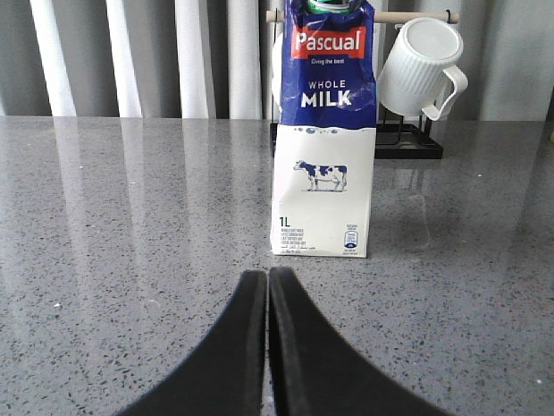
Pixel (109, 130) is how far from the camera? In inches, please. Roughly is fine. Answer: approximately 27 inches
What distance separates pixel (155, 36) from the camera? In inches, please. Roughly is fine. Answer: approximately 28 inches
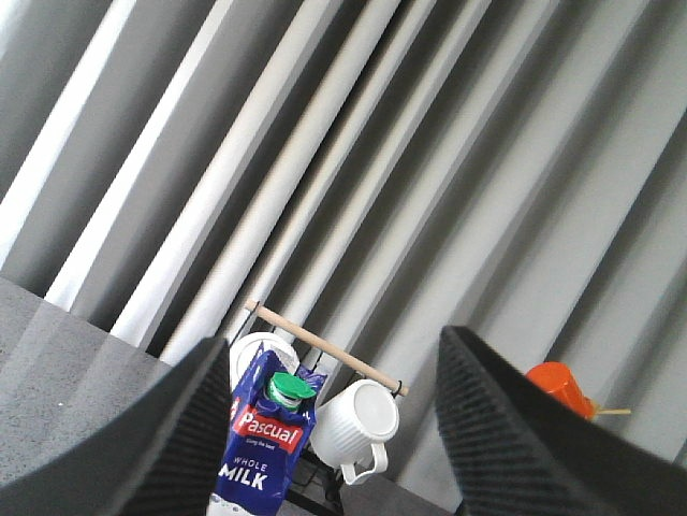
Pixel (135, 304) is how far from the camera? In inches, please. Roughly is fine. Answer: approximately 32 inches
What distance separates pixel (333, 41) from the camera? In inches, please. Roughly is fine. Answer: approximately 33 inches
